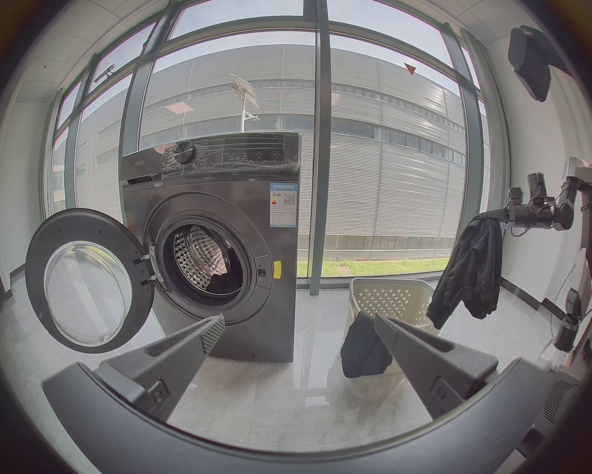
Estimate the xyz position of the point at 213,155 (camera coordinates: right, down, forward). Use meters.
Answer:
(-0.205, -0.202, 0.346)

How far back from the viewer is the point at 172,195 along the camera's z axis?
37.4cm

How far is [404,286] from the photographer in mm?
624

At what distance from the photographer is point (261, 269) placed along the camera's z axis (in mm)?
448

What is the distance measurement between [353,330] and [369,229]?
0.835m

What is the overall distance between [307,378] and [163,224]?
2.544ft

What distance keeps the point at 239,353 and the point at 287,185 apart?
0.667 m

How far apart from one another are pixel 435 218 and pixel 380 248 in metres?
0.603

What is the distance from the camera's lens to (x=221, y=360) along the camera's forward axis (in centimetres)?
56.3

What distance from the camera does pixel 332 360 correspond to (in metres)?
0.603

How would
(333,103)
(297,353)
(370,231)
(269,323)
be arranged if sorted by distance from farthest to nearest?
(370,231) → (333,103) → (297,353) → (269,323)

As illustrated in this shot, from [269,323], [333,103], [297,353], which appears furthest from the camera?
[333,103]

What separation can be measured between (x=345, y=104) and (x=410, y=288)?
1.131 m

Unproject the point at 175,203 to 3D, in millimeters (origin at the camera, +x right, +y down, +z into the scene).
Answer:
(-340, -94, 383)

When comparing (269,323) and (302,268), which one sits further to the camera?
(302,268)

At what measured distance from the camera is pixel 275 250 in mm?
427

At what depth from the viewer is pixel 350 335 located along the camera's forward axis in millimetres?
459

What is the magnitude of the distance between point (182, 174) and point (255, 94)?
91.4 cm

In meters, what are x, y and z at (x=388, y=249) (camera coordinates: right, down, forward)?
(0.745, 0.103, 1.178)

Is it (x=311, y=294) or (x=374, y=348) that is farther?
(x=311, y=294)

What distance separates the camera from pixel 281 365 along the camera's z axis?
1.898 feet

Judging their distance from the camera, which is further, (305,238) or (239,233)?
(305,238)

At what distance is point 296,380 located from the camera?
0.512m
